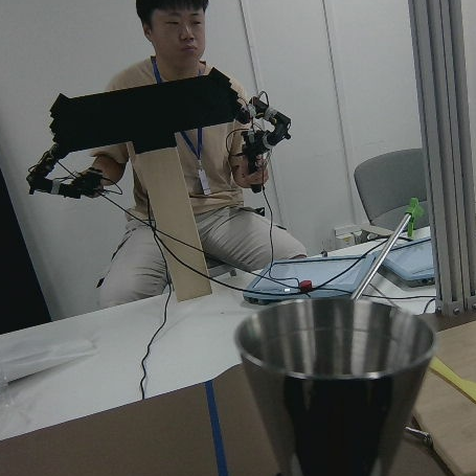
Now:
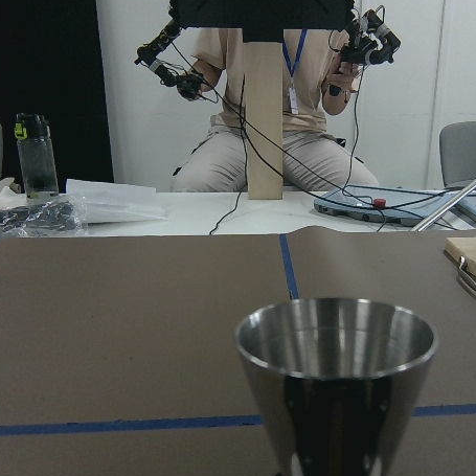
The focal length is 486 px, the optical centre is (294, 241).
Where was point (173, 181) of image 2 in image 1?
[98, 294]
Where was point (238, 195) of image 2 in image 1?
[167, 298]
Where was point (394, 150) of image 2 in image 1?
[317, 190]
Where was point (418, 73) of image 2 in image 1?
[322, 115]
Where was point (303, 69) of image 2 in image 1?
[207, 149]
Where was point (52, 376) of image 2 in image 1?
out of view
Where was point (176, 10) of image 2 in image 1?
[59, 136]
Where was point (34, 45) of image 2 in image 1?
out of view
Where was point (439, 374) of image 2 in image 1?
out of view
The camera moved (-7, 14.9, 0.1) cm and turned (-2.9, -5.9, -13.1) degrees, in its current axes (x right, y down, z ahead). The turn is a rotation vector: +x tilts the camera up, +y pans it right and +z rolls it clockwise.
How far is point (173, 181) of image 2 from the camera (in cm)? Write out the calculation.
Match in image 1: (98, 294)
Lens distortion: small
Corrected for the turn = (98, 294) rotated by (2.9, 5.9, 13.1) degrees = (150, 230)
Disparity in y = 230 - 181 = 49 px
Pixels from centre = 230 - 241 = -11 px
Depth = (focal length × move down - pixels from centre × move ahead) / disparity = (486 × 14.9 - (-11) × 0.1) / 49 = (7241.4 - (-1.1)) / 49 = 7242.5 / 49 = 147.8 cm
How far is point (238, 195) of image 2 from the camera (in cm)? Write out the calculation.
Match in image 1: (167, 298)
Lens distortion: small
Corrected for the turn = (167, 298) rotated by (2.9, 5.9, 13.1) degrees = (213, 249)
Disparity in y = 249 - 195 = 54 px
Pixels from centre = 249 - 241 = 8 px
Depth = (focal length × move down - pixels from centre × move ahead) / disparity = (486 × 14.9 - 8 × 0.1) / 54 = (7241.4 - 0.8) / 54 = 7240.6 / 54 = 134.1 cm
